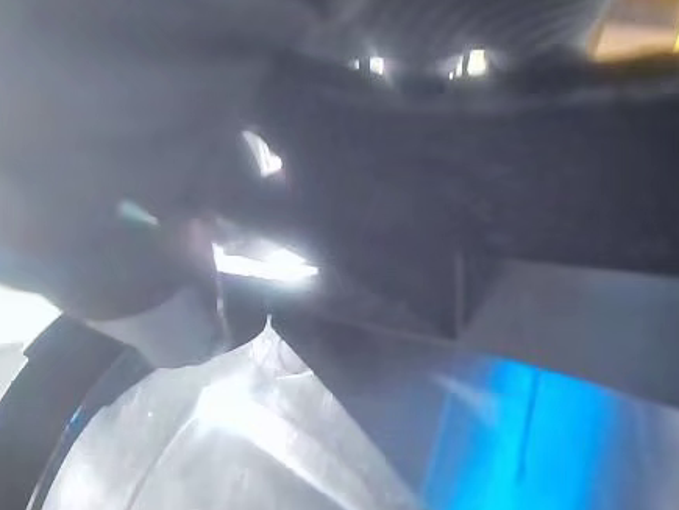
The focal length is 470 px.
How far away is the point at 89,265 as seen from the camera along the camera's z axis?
0.072 metres

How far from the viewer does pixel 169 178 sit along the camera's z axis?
0.223ft

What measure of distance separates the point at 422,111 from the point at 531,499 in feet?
0.358

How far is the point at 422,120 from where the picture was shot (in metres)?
0.066

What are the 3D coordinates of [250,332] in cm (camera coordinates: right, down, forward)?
(-2.0, 1.8, 10.8)

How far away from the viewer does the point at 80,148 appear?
0.198 ft

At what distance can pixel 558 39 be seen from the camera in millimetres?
80

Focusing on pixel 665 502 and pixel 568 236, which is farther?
pixel 665 502

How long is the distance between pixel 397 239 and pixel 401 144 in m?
0.016

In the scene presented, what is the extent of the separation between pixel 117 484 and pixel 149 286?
0.481ft

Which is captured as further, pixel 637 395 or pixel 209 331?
pixel 209 331

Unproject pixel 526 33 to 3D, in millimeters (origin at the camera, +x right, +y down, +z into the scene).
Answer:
(30, -35, 76)

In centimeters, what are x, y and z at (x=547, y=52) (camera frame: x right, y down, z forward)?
(3.5, -3.4, 7.9)

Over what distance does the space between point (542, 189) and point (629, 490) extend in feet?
0.299

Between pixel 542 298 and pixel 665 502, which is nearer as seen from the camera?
pixel 542 298

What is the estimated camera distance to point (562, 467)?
11.3 cm

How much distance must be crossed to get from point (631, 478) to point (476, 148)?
0.313 feet

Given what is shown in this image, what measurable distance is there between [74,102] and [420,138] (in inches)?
1.68

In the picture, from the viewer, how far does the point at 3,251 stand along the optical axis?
2.66 inches

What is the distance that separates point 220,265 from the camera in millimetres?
99

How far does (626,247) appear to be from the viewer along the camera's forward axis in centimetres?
6.2
